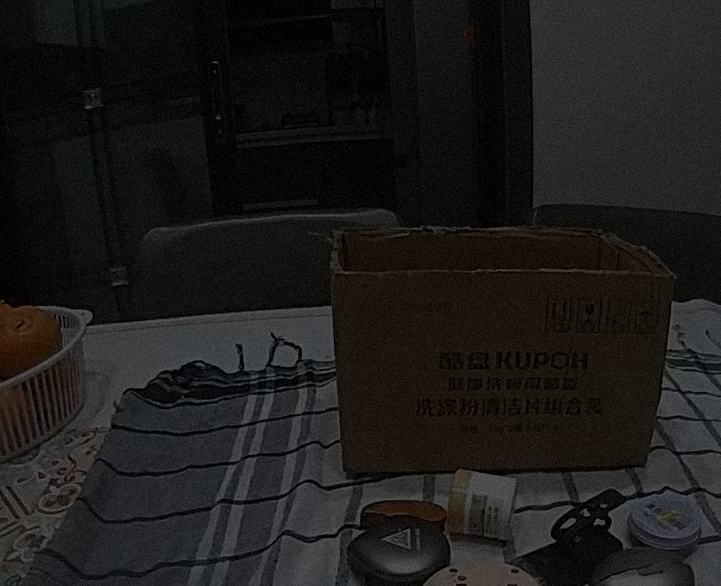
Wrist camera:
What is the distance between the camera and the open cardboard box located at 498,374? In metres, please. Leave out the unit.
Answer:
0.44
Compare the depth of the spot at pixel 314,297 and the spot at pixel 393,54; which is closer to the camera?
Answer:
spot at pixel 314,297
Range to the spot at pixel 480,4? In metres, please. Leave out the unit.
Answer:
1.64
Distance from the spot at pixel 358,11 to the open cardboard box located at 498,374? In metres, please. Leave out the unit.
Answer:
3.42
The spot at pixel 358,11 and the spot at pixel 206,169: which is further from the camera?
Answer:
spot at pixel 358,11
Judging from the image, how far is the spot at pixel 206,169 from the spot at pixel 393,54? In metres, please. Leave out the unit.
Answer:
0.59
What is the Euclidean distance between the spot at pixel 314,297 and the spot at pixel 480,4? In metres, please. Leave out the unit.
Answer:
1.17
